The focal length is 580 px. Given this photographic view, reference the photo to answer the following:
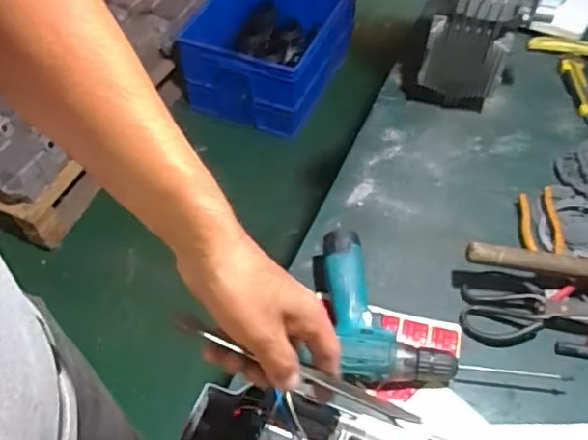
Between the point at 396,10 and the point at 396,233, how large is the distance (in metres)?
1.881

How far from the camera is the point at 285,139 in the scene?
1.966 m

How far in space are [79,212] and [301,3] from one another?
1.063m

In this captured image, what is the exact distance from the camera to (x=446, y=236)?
858mm

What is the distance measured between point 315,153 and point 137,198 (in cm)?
150.7

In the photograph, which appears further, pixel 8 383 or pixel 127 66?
pixel 127 66

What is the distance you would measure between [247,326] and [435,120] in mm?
724

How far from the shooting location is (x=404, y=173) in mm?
937

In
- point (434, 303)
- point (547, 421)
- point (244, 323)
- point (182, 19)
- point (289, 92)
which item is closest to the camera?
point (244, 323)

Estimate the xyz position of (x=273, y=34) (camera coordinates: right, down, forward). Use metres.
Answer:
(-0.082, -0.656, 2.175)

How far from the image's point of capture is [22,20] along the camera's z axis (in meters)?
0.327

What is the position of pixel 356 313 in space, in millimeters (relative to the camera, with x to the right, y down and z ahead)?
(76, 119, 730)

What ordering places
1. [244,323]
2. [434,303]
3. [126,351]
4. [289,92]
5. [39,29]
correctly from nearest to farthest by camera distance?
[39,29] < [244,323] < [434,303] < [126,351] < [289,92]

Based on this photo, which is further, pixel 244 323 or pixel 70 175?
pixel 70 175

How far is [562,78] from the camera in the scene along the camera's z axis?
1.064m

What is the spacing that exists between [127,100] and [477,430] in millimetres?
561

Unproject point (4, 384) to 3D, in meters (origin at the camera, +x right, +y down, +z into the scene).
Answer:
(-0.138, 0.078, 0.262)

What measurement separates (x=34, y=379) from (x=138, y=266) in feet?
4.684

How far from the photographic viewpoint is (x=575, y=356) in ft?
2.440

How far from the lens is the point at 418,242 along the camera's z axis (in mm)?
855

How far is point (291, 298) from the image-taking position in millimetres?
400

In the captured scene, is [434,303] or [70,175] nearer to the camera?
[434,303]

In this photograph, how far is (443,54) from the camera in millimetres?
956
